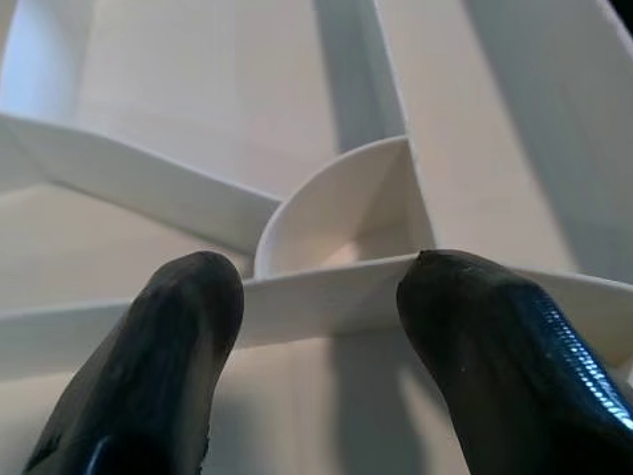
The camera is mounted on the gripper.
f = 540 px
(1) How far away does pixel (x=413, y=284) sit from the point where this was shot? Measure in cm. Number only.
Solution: 10
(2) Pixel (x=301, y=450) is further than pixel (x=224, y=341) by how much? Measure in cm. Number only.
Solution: 2
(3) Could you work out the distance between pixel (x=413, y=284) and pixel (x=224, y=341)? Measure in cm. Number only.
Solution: 3
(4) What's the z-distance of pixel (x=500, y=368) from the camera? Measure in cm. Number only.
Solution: 7
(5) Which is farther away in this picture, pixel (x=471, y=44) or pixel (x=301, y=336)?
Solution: pixel (x=471, y=44)
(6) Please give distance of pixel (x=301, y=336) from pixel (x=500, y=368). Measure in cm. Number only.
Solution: 6
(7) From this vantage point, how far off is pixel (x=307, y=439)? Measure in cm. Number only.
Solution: 11
